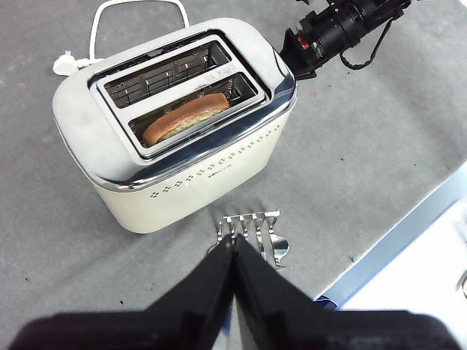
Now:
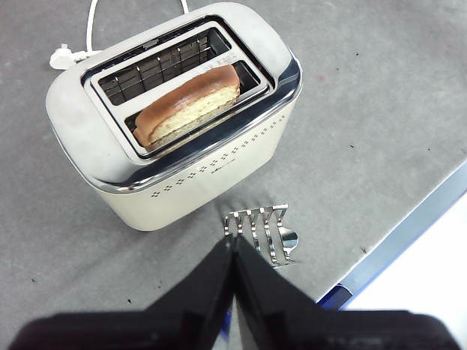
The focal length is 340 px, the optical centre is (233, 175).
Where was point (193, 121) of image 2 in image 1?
[195, 125]
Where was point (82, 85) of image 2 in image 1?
[89, 88]
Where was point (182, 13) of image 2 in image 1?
[183, 26]
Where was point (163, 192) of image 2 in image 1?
[162, 193]
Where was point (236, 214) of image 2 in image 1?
[229, 219]
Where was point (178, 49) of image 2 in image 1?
[181, 59]
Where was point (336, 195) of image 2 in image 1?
[326, 205]
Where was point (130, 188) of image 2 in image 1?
[131, 187]
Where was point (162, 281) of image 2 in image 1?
[154, 283]
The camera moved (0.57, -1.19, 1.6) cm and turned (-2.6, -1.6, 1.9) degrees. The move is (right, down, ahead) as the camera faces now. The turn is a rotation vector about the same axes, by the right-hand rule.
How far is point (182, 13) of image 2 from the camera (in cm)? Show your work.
In image 1: (183, 26)
Lens distortion: small
With the camera's turn undone = (183, 26) rotated by (2.6, 1.6, -1.9) degrees = (186, 9)
Parallax in x = 186 - 182 = 4 px, too small to triangulate
Estimated depth ≈ 60.8 cm
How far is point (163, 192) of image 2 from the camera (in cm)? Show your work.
In image 1: (162, 193)
Lens distortion: small
With the camera's turn undone = (162, 193) rotated by (2.6, 1.6, -1.9) degrees = (172, 180)
Parallax in y = 180 - 192 = -12 px
Pixels from centre = 180 - 175 = 5 px
Depth = (focal length · move down - pixels from centre · move ahead) / parallax = (340 · (-1.19) - 5 · 1.6) / (-12) = (-404.6 - 8) / (-12) = -412.6 / (-12) = 34.4 cm
